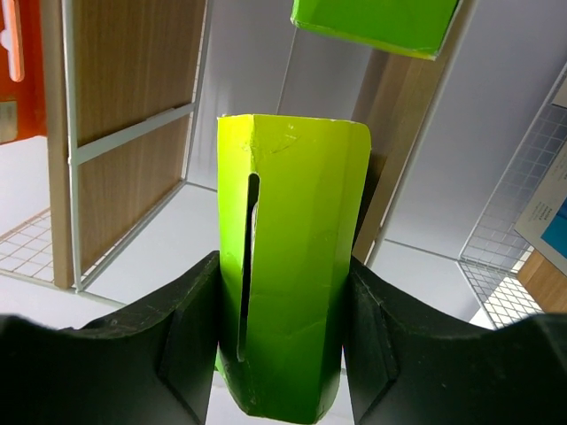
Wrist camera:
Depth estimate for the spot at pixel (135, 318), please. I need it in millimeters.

78 mm.

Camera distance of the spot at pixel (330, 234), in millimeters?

About 100 mm.

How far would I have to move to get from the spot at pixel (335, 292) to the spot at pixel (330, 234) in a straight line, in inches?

roughly 0.8 in

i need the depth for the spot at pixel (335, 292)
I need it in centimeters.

Somewhere near 10.7 cm.

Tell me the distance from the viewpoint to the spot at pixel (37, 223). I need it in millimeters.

Looks like 272 mm.

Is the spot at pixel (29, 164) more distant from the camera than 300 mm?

yes

